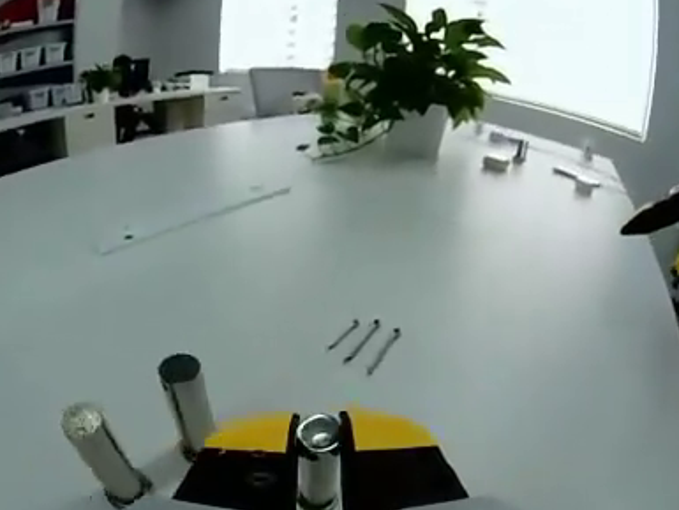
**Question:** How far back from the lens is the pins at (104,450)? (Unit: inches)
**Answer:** 4.6 in, roughly.

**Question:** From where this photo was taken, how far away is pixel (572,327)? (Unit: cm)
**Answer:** 29.8 cm.

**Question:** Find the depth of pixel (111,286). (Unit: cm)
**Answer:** Close to 29.8 cm.

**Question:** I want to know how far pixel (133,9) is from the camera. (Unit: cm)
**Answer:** Roughly 391.7 cm.

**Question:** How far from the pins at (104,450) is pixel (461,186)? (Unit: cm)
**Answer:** Around 66.4 cm, point to point.

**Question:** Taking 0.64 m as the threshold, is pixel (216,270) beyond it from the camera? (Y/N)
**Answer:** N.

